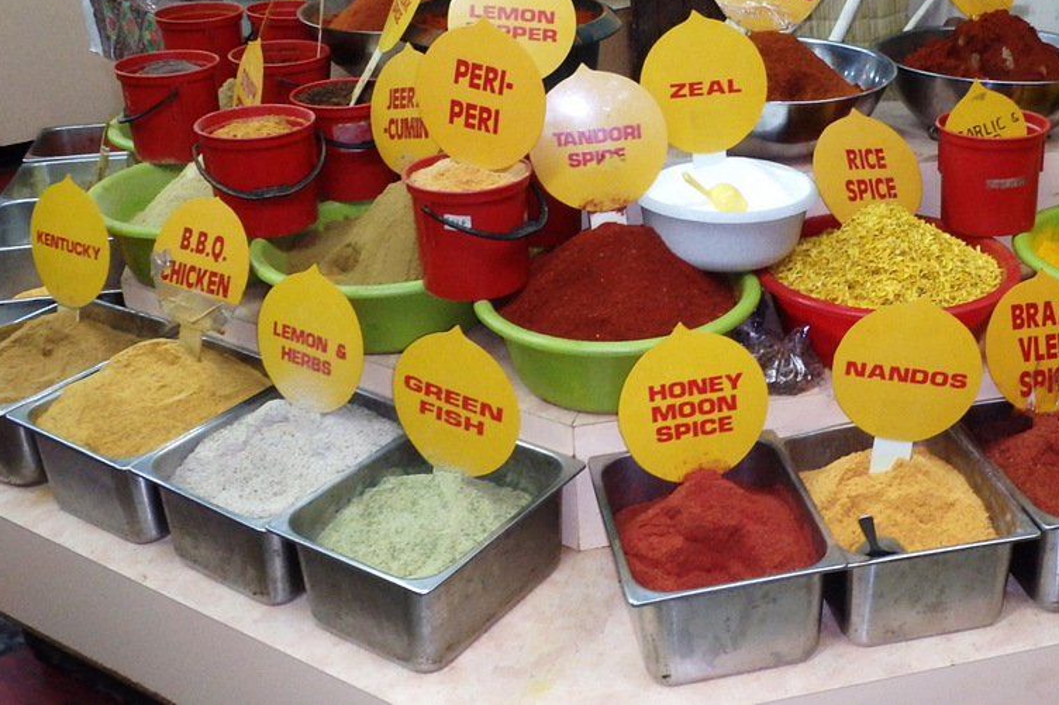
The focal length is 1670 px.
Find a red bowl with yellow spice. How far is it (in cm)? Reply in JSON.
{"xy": [847, 315], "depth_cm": 209.7}
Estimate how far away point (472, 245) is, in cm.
206.6
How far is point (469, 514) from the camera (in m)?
1.981
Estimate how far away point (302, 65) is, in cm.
256.8
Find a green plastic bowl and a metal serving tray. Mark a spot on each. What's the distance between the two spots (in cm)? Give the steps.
Green plastic bowl: pixel (592, 358), depth ≈ 199.9 cm
Metal serving tray: pixel (444, 594), depth ≈ 184.6 cm
Difference in the image plane ≈ 29.7 cm
Depth difference = 199.9 − 184.6 = 15.3 cm
Distance = √(difference in the image plane² + depth difference²) = √(29.7² + 15.3²) = 33.4 cm
